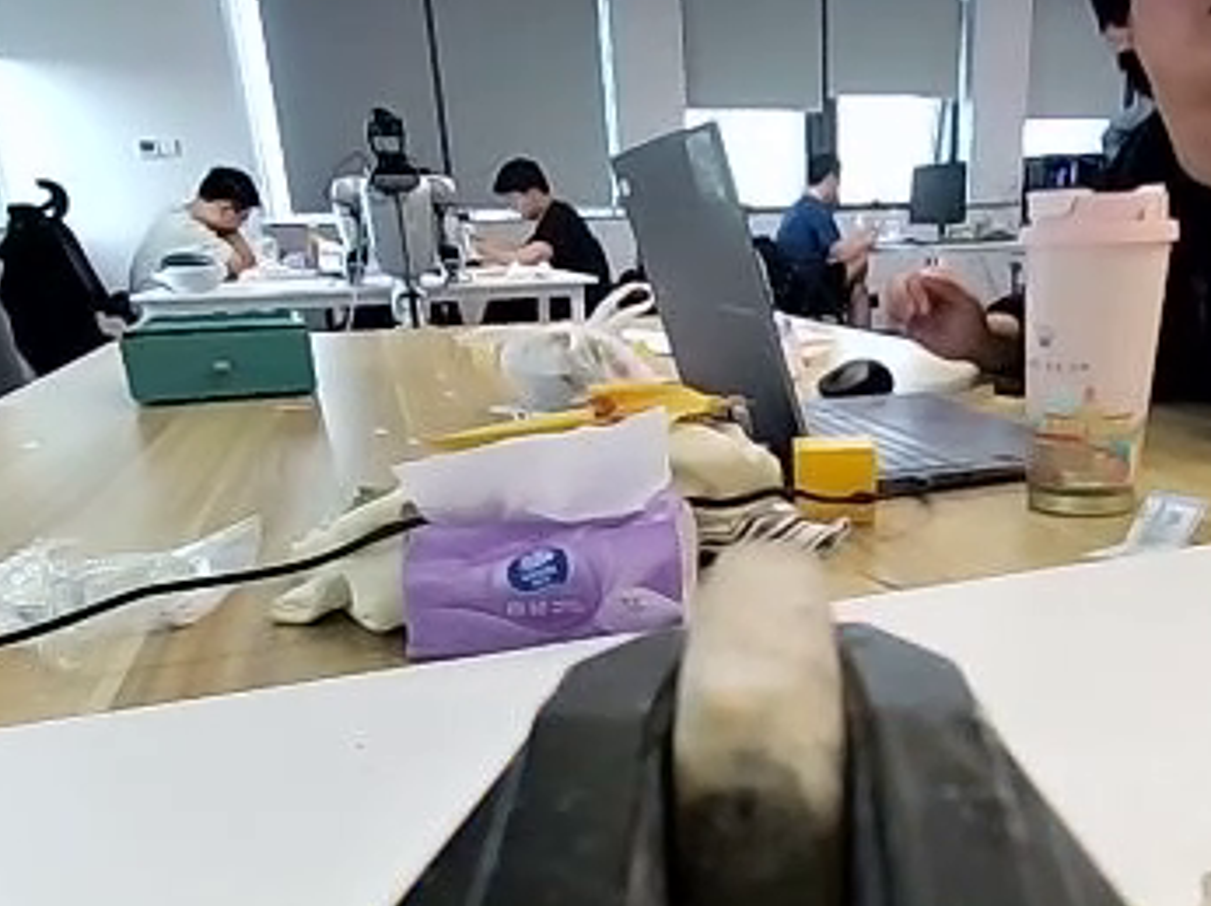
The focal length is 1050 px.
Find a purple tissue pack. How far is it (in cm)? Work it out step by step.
Position in the image: (488, 582)
Opposite edges: (407, 594), (692, 559)
Span in pixels = sqrt((692 - 407)^2 + (594 - 559)^2) = 287 px
Actual span ≈ 10.9 cm
Distance from the camera = focal length * actual span / span in pixels = 1050 * 10.9 / 287 = 39.9 cm
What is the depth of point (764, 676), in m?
0.07
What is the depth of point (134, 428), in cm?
81.8
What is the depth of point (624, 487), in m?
0.42
